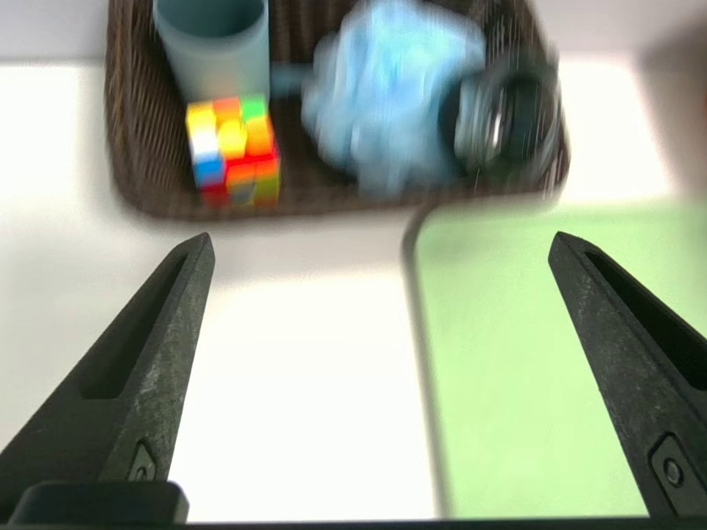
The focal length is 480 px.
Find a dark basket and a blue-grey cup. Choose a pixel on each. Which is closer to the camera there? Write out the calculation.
Dark basket: at (146, 137), depth ≈ 31.8 cm
Blue-grey cup: at (212, 30), depth ≈ 35.6 cm
Compare the depths: 31.8 < 35.6
Closer to the camera: dark basket
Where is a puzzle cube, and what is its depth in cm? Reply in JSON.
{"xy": [232, 142], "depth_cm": 34.0}
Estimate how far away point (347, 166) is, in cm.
40.5
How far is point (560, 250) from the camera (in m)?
0.120
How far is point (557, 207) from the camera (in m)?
0.416
